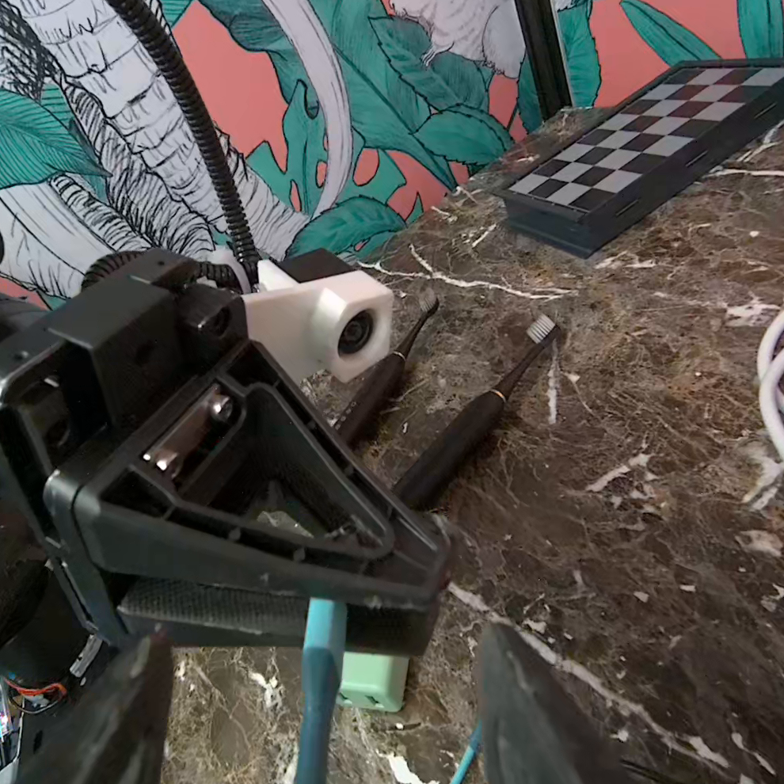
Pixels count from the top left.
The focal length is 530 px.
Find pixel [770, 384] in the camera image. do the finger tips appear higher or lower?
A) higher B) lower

B

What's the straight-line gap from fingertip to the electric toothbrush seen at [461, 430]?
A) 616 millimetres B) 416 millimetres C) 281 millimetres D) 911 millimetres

C

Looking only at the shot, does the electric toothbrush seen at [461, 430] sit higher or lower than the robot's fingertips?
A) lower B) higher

B

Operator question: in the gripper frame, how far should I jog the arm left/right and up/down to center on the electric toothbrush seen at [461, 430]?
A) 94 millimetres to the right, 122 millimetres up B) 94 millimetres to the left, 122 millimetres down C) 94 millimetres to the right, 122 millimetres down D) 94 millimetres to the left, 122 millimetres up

C

